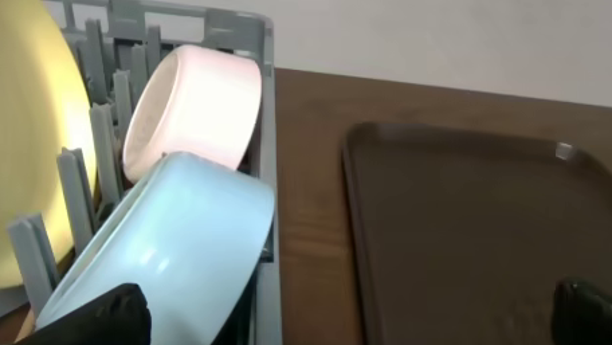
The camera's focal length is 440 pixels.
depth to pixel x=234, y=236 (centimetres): 17.2
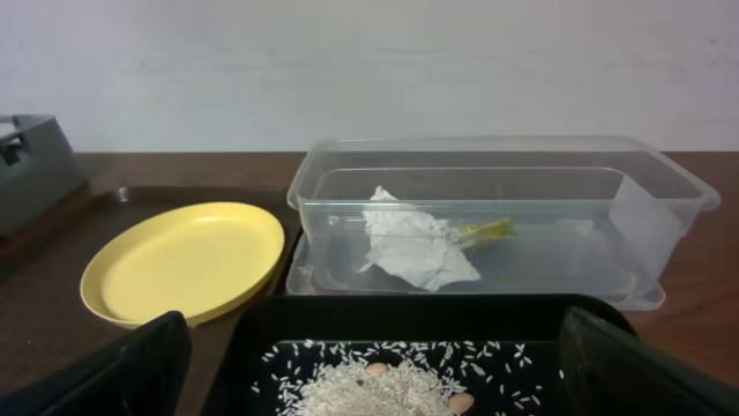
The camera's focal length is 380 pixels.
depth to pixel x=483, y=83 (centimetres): 54.0
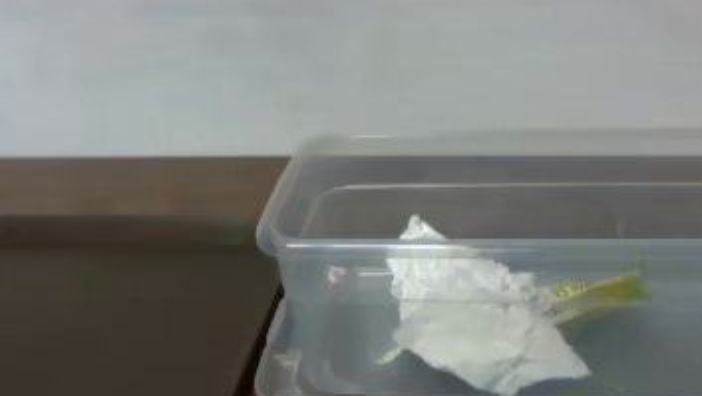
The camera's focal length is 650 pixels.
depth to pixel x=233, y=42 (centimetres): 59.4
